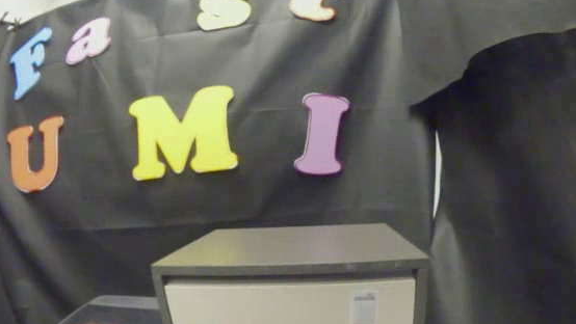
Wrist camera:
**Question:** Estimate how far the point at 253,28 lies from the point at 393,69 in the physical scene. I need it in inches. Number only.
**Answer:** 14.0

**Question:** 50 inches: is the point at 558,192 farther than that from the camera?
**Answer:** no

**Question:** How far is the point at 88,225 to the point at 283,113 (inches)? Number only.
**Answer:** 22.2

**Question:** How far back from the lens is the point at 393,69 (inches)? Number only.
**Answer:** 31.1

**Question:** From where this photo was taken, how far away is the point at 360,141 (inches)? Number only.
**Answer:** 30.5

